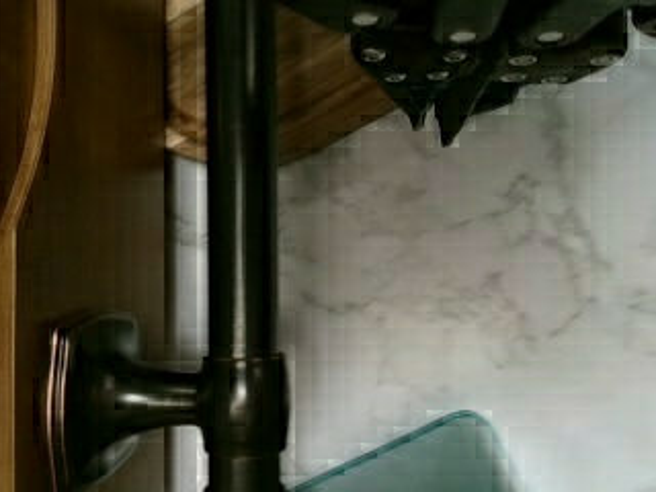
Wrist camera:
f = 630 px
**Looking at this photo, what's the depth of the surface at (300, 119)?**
9.8 inches.

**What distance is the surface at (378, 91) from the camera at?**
9.5 inches.

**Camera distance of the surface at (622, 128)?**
9.5 inches.

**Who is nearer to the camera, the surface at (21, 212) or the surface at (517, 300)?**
The surface at (21, 212).

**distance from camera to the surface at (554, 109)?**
9.7 inches.

